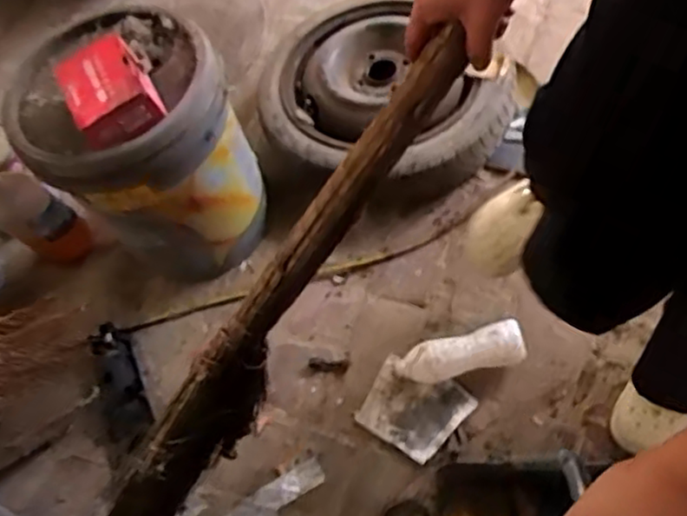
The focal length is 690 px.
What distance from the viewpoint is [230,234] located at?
113.5 cm

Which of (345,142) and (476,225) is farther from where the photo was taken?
(345,142)

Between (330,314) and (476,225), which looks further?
(330,314)

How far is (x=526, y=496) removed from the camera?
885 millimetres

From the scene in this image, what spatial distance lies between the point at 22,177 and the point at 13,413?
1.183 feet

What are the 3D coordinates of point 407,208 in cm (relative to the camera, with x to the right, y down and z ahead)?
(11.3, -8.8, 120.2)

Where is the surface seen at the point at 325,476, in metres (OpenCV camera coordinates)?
(-0.024, 0.310, 0.991)

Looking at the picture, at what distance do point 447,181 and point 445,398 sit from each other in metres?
0.381

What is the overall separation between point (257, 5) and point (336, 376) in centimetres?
86.8

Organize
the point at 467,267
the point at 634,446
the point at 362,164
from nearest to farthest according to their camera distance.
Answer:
the point at 362,164
the point at 634,446
the point at 467,267

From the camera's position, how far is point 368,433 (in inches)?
39.86

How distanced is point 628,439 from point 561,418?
0.101 m

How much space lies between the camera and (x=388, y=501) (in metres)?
0.957

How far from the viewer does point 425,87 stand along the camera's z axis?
0.577 meters

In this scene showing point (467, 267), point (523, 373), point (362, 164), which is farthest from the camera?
point (467, 267)

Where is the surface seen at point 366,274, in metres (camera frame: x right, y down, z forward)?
(0.040, 0.028, 1.160)

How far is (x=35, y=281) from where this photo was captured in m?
1.233

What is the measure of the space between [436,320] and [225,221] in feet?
1.221

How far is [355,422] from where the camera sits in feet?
3.358

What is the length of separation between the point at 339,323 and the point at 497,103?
1.500ft

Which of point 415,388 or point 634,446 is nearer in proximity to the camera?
point 634,446

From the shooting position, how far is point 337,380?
1066 millimetres

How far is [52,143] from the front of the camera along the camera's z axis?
97.5 cm
